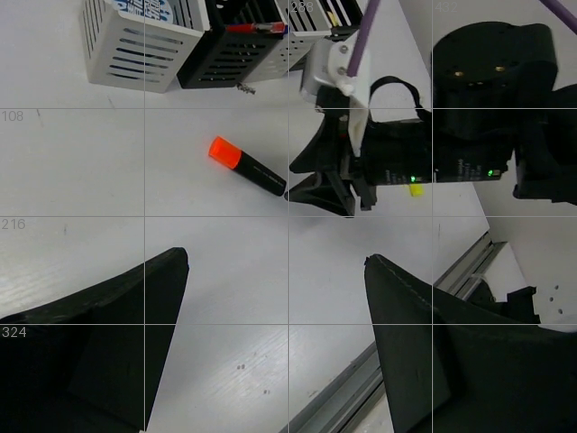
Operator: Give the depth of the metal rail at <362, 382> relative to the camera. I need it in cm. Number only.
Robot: 46.7
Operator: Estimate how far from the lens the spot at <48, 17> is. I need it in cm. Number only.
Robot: 33.1
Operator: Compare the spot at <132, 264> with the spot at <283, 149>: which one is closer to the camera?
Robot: spot at <132, 264>
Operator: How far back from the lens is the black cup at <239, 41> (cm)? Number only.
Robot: 34.7
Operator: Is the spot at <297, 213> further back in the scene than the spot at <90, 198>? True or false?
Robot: true
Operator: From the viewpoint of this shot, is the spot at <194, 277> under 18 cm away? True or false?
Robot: false
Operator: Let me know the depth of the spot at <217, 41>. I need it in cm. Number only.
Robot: 33.4
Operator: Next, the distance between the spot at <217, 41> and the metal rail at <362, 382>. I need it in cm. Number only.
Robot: 44.1
